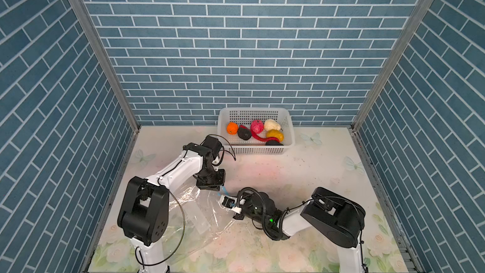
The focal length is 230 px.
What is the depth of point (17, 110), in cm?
58.7
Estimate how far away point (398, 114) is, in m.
0.951
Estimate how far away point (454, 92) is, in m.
0.708
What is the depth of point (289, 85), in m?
1.078
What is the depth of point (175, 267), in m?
0.805
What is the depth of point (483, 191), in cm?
62.6
